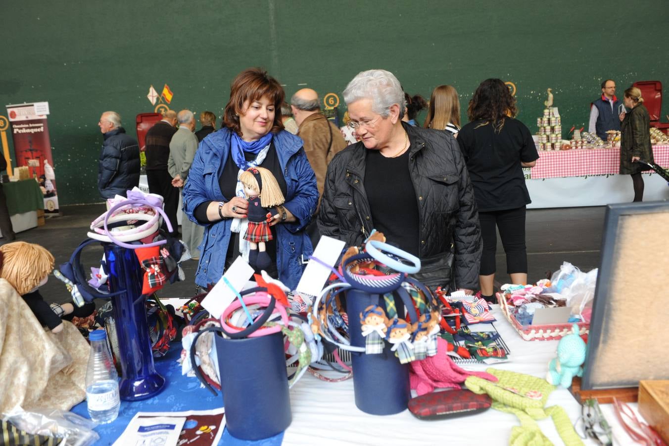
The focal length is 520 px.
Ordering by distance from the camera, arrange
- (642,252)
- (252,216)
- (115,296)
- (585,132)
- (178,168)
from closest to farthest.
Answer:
(642,252)
(115,296)
(252,216)
(178,168)
(585,132)

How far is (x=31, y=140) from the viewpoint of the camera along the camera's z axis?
28.7 ft

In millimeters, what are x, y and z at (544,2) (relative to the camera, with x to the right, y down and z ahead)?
(3412, -3581, 8398)

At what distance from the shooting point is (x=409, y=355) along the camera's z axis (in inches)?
41.5

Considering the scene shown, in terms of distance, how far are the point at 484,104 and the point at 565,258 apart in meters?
2.12

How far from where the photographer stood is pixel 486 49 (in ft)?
28.4

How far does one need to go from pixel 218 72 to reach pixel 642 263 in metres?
9.01

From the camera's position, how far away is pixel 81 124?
373 inches

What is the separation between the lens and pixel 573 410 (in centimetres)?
110

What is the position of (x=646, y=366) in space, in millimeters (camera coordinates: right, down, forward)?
(656, 302, 1085)

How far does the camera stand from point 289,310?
1.16 m

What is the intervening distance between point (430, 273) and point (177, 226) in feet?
16.8

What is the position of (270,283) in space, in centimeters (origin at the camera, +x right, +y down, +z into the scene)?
(-14, 13, 111)

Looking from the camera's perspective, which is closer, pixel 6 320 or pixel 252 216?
pixel 6 320

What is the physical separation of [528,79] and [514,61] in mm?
387

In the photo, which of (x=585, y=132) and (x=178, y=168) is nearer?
(x=178, y=168)

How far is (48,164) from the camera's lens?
8.68m

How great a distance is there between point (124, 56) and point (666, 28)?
9119 millimetres

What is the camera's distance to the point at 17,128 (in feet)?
28.7

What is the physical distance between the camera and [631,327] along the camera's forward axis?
1057mm

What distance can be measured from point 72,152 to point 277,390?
993 cm

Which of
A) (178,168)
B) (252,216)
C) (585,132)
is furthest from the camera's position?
(585,132)

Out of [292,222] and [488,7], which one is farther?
[488,7]
